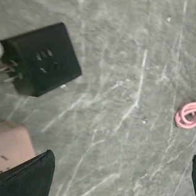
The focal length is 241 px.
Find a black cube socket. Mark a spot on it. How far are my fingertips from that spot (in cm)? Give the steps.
Where the fingertips would meet: pixel (122, 159), depth ~ 14.9 cm
Black cube socket: pixel (44, 59), depth ~ 23.5 cm
Forward = object depth - fingertip depth = 23.5 - 14.9 = 8.6 cm
Right of the fingertips ~ -8.1 cm
Down from the fingertips ~ -8.8 cm
Total distance = sqrt(forward**2 + right**2 + down**2) = sqrt(8.6**2 + (-8.1)**2 + (-8.8)**2) = 14.7 cm
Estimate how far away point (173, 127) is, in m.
0.517
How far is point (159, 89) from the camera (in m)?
0.462
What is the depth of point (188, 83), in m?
0.531
